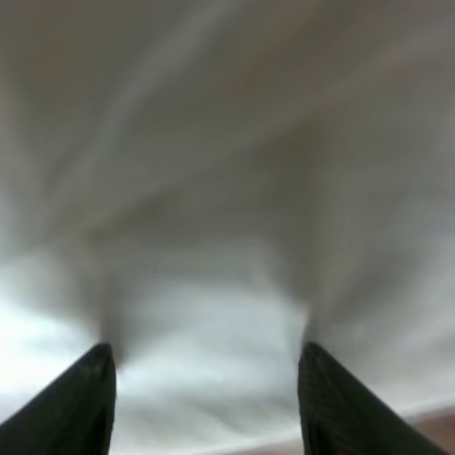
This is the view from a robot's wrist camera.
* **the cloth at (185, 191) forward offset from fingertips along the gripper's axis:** 0.8 cm
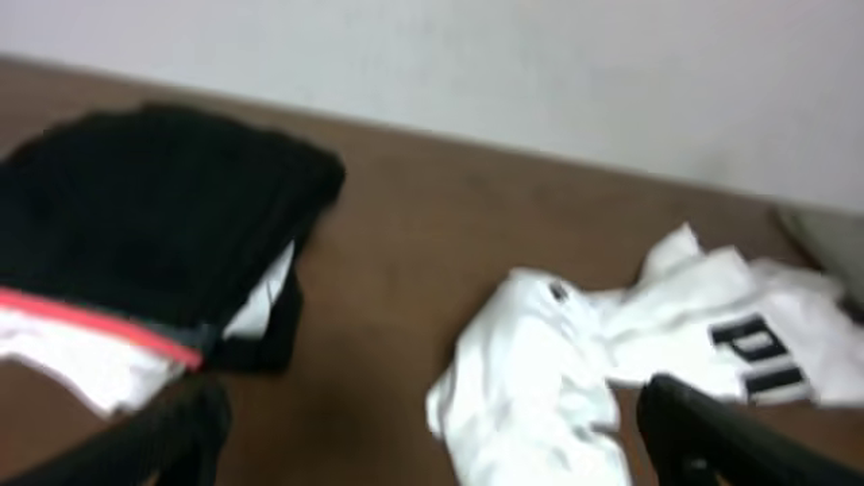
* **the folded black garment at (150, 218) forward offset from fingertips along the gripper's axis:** 19.4 cm
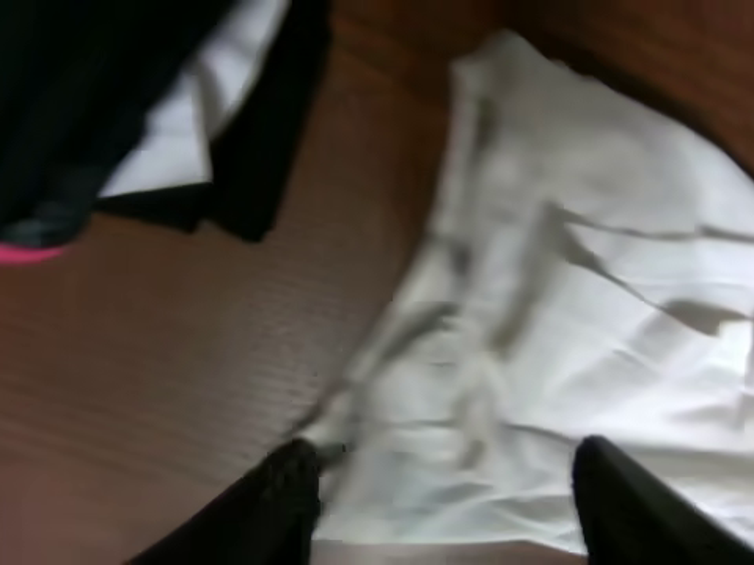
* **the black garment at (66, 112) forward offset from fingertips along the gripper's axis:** 6.6 cm
